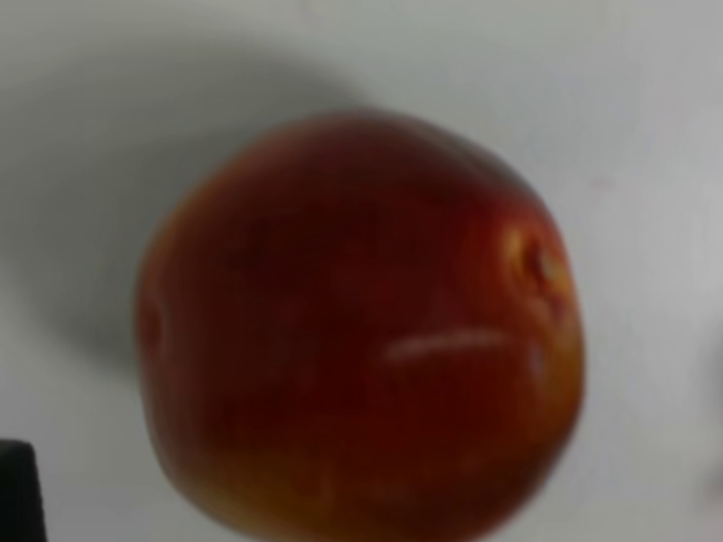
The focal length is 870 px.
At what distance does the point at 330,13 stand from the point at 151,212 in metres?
0.05

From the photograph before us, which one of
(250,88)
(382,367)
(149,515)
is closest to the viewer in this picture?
(382,367)

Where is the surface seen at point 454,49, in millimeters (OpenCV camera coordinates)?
(17, -42, 165)

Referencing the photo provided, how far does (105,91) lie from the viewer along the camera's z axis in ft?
0.52

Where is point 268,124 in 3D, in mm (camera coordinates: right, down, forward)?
(-17, -28, 164)

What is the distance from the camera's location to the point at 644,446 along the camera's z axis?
0.20 meters

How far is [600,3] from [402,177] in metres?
0.08

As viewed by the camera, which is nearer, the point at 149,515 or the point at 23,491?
the point at 23,491

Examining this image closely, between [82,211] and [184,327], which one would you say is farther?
[82,211]

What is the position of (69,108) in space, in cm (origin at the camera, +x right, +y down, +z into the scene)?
(-5.2, -2.9, 15.7)

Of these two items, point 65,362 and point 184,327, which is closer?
point 184,327

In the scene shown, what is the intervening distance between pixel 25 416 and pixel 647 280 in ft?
0.43

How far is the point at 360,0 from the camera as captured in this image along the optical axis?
160 millimetres

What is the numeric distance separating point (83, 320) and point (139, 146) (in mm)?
36

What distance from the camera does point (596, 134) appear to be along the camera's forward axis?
174mm

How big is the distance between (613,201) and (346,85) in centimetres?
6.0

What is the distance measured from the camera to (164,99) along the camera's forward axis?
15.9 centimetres

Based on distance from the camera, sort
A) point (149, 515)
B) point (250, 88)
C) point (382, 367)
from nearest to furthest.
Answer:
point (382, 367)
point (250, 88)
point (149, 515)

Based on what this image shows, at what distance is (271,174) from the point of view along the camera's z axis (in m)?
0.12

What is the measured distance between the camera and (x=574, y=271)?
7.20 inches

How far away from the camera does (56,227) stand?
0.16 meters

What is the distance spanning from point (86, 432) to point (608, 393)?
111mm

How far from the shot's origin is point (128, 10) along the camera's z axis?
6.07 inches
